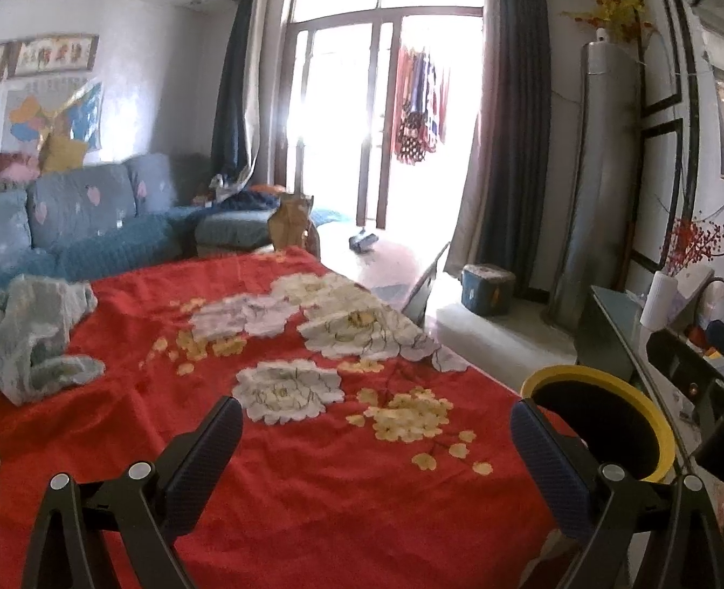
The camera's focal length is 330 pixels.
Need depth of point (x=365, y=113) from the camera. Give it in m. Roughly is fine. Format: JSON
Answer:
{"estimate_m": 2.3}
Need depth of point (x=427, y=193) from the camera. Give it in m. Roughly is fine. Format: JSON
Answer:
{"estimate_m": 2.8}
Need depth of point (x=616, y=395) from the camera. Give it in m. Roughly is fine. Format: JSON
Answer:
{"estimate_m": 0.4}
